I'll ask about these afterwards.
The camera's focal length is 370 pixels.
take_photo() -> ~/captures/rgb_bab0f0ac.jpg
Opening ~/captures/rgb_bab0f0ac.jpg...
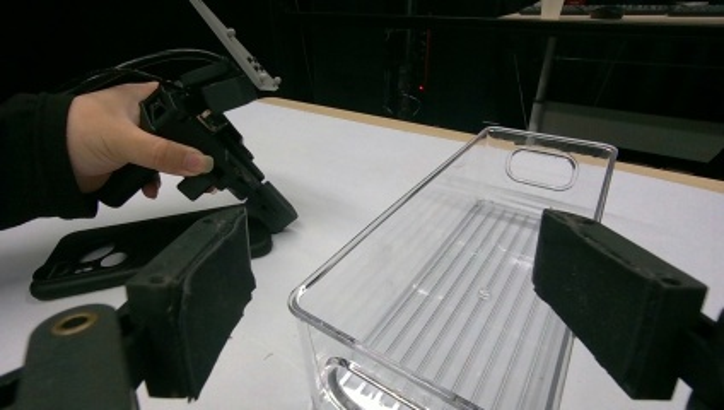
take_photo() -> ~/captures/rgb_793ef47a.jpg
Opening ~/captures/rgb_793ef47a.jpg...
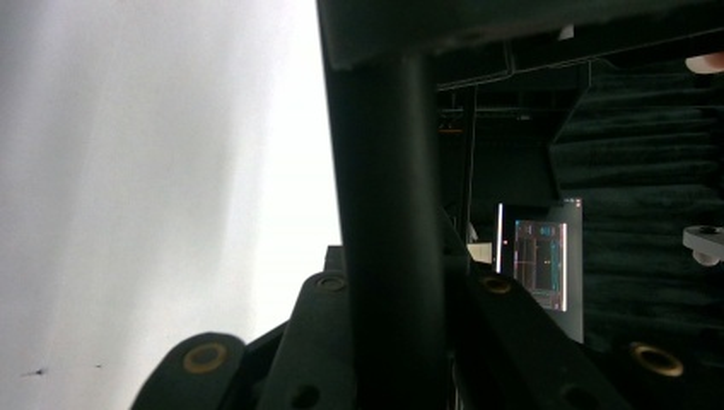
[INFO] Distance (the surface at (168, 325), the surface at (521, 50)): 160 millimetres
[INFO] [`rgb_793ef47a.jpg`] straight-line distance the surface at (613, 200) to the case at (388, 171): 2362 millimetres
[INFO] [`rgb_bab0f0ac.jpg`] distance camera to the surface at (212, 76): 255 millimetres
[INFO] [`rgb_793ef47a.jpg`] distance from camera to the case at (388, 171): 45 millimetres
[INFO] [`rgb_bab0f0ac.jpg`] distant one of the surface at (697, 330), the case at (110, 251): The case at (110, 251)
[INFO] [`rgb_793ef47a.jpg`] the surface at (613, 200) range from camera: 1981 millimetres
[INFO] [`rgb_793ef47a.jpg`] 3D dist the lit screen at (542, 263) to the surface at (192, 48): 1722 millimetres
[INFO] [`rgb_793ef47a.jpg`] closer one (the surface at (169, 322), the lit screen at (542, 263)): The surface at (169, 322)
